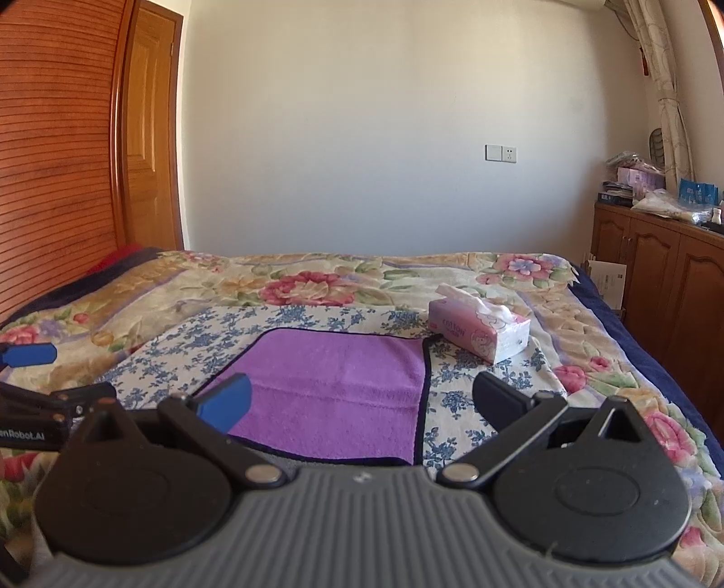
How far does the spot at pixel column 221, row 79 lie from the point of view of this shot? Tell me briefly.

62.3 in, roughly.

Where along the depth axis is the spot at pixel column 311, row 335, counting from the camera? Answer in a sentence.

That's 22.0 in.

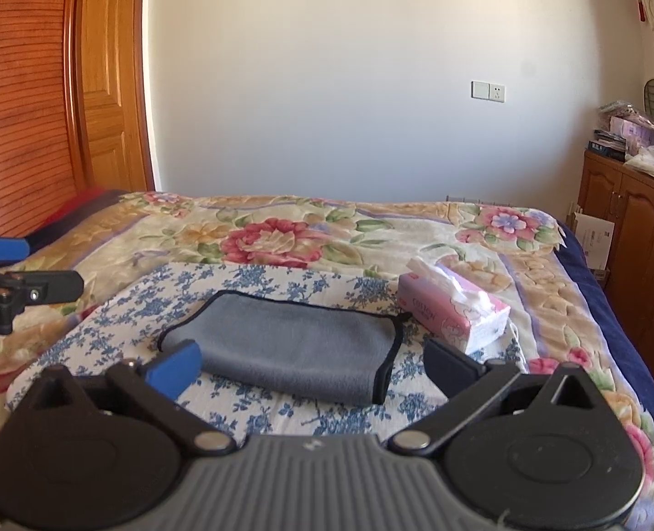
How far does the spot at pixel column 61, row 72 lie from the point of view of this shot? Tell me briefly.

26.7 in, roughly.

Where along the depth axis is the spot at pixel column 327, row 138, counting from the camera? Answer in a sentence.

That's 63.7 in.

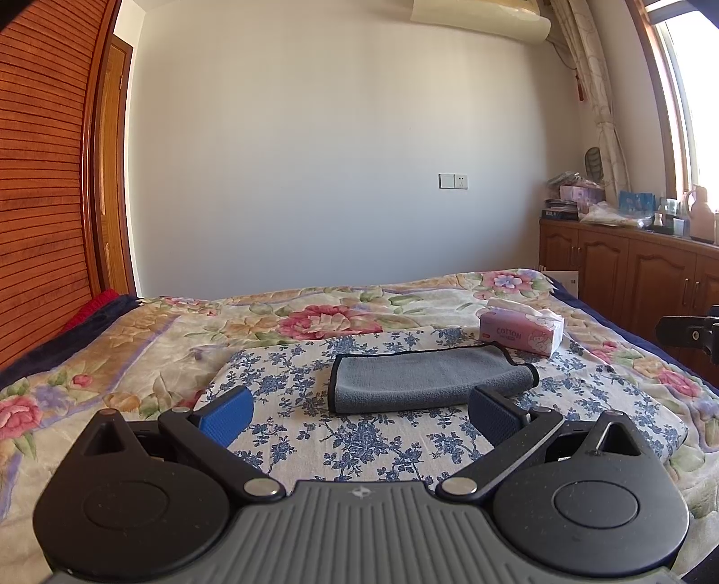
How far does the spot at pixel column 450, row 466 lie from the point of view of this shot? Tell me briefly.

12.1 in, roughly.

Where along the depth axis is the spot at pixel column 357, row 164, counting from the camera? Answer in a sentence.

That's 65.2 in.

